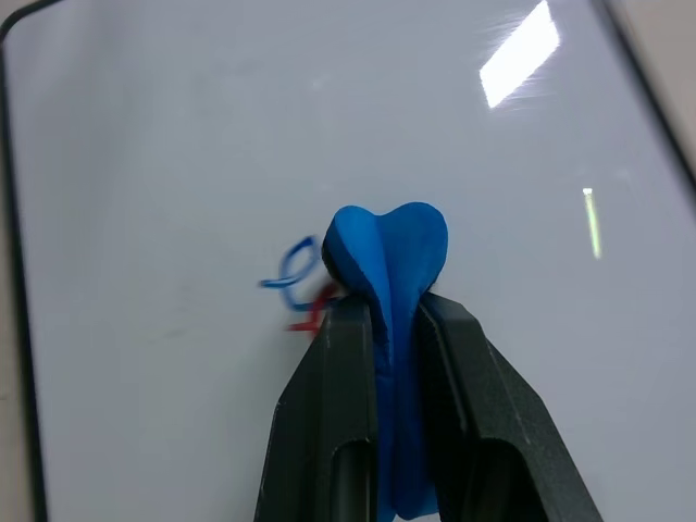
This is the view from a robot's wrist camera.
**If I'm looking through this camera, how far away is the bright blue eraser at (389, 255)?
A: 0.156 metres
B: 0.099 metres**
B

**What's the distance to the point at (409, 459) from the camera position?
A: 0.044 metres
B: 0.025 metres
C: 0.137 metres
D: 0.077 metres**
D

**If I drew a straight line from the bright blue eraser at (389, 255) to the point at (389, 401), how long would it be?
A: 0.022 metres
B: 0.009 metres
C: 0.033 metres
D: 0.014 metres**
C

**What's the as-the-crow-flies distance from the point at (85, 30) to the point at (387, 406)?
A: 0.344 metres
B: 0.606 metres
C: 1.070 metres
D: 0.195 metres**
D

